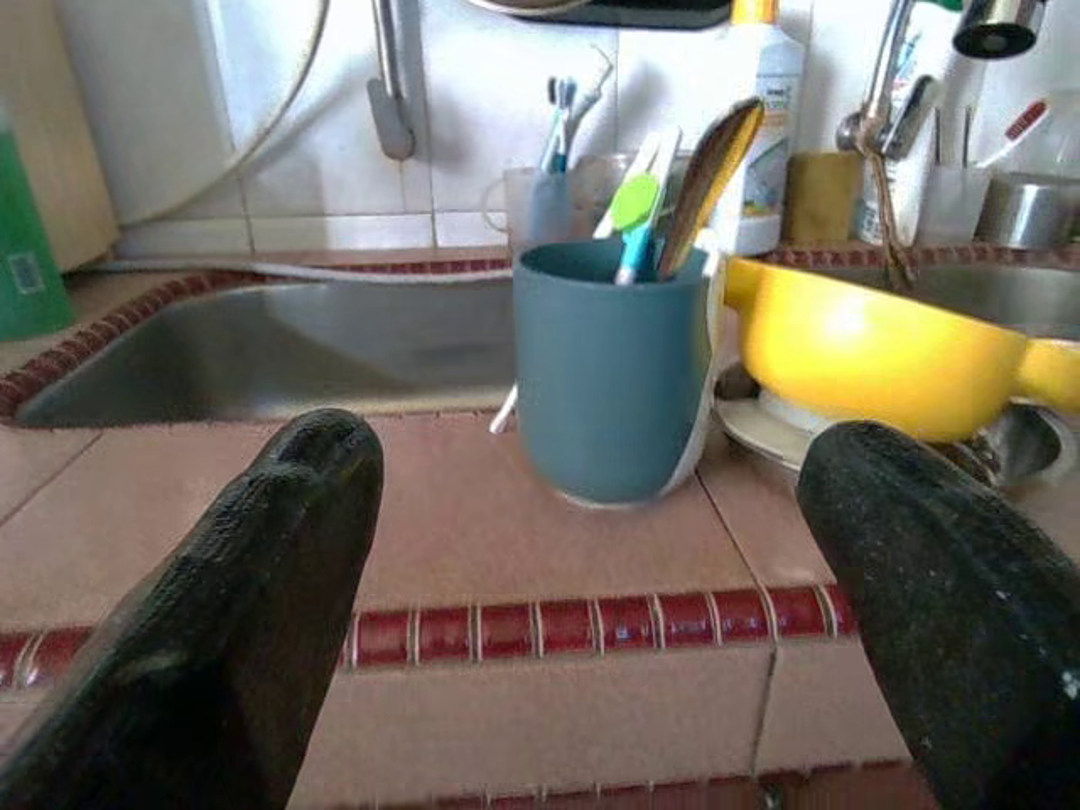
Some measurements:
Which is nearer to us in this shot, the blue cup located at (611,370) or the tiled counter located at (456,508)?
That would be the blue cup.

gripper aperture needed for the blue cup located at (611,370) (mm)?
Probably around 77 mm.

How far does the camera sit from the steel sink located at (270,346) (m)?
It's 0.665 m away.

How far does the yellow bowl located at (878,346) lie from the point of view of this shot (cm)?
Its depth is about 24.0 cm.

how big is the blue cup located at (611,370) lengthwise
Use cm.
around 11.6 cm

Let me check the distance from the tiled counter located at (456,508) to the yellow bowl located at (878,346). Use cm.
Estimated: 17.4 cm.

